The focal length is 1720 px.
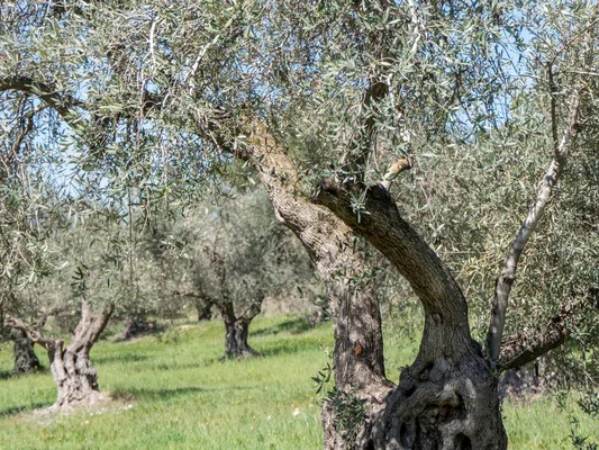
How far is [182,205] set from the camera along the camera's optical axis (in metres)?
9.86

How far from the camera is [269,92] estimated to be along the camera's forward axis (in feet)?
39.7

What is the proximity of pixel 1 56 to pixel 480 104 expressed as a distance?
3.72 metres

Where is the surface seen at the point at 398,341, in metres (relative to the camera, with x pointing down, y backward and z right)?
(1.67, -24.68, 1.42)

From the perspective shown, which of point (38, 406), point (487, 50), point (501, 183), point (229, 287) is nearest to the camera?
point (487, 50)

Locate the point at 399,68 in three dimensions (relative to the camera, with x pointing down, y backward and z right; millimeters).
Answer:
(-765, -8392, 488)

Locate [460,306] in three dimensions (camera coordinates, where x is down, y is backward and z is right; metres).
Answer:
(0.55, -11.60, 1.08)

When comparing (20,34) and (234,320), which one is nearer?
(20,34)

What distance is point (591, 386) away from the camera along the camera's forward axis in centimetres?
1381

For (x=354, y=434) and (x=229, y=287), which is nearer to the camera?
(x=354, y=434)

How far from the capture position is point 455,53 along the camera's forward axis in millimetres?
9618

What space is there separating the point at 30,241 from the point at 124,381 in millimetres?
41044

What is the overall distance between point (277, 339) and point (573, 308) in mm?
64494

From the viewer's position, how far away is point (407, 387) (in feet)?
38.9

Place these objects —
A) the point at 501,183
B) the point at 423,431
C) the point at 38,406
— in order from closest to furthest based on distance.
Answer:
1. the point at 423,431
2. the point at 501,183
3. the point at 38,406

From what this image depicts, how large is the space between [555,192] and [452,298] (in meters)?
1.92

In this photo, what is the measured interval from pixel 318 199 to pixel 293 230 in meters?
2.82

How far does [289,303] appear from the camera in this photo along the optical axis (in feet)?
223

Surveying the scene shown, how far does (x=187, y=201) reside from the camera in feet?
33.1

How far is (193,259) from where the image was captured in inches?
2245

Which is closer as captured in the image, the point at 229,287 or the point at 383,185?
the point at 383,185

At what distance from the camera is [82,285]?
434 inches

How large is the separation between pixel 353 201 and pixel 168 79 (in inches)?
50.2
